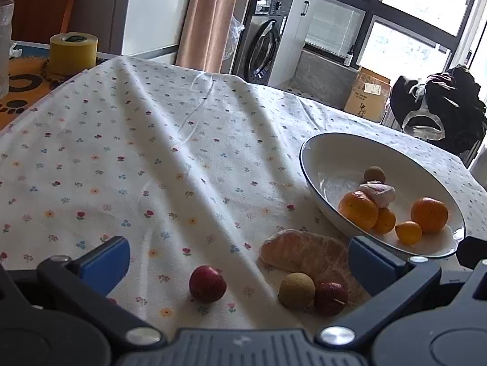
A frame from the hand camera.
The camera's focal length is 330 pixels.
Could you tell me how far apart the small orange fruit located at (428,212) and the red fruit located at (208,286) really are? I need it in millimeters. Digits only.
248
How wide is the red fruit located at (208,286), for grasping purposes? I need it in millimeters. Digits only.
25
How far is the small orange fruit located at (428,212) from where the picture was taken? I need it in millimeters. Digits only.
311
